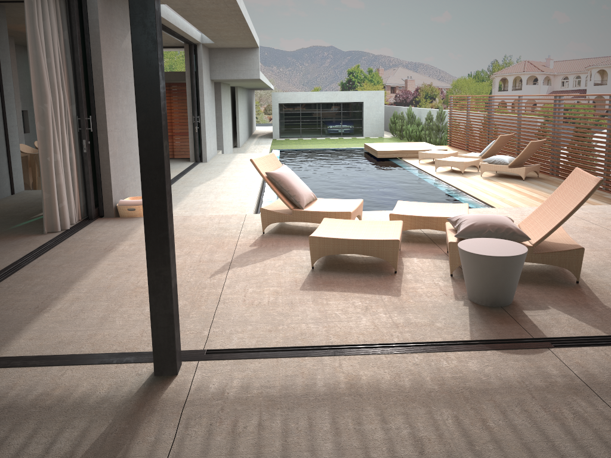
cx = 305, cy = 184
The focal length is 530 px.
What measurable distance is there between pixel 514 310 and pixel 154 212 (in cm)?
251

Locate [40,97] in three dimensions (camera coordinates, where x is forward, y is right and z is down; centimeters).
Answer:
(570, -286, -94)

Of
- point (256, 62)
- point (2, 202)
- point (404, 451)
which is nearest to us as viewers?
point (404, 451)

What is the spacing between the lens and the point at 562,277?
426cm

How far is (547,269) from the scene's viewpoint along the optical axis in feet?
14.6

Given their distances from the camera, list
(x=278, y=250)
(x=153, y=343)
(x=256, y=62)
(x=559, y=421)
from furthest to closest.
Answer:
(x=256, y=62)
(x=278, y=250)
(x=153, y=343)
(x=559, y=421)

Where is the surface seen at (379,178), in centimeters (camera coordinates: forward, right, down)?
(1160, 162, -15)

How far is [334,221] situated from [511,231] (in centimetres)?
162

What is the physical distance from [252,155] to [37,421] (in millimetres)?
14098

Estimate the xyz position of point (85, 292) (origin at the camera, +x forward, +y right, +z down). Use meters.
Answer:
(4.11, -1.71, 0.84)

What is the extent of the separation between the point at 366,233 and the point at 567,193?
171 centimetres

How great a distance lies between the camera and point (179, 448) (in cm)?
222

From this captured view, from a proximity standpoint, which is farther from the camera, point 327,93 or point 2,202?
point 327,93

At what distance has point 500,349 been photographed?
3032 mm

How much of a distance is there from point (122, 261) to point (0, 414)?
2.44 metres

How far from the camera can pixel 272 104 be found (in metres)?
31.7

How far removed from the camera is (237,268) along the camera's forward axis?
4.64 meters

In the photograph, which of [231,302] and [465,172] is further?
[465,172]

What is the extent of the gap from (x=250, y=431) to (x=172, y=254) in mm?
960

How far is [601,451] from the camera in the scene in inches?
85.0

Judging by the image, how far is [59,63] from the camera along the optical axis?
6.07 m

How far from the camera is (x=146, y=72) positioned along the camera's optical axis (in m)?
2.55
